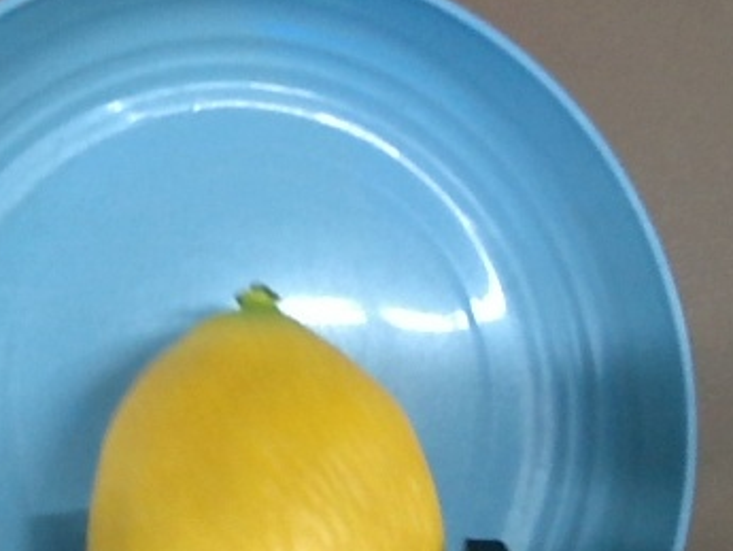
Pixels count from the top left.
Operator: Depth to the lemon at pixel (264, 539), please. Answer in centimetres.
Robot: ~12.6 centimetres
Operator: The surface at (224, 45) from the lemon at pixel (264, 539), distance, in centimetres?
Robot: ~11.2 centimetres
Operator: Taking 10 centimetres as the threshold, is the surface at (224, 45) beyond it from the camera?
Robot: yep
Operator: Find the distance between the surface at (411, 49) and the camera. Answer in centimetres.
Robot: ~19.5 centimetres
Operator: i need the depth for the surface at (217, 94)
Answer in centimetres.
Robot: ~18.8 centimetres
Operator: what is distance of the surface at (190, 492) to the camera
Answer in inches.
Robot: ~5.1 inches
